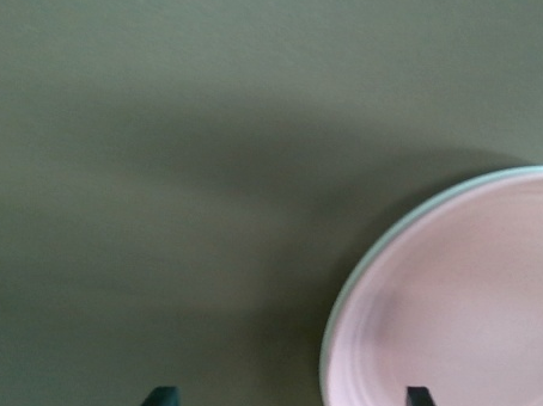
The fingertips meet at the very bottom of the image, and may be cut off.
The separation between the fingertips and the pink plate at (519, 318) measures 14.7 centimetres.
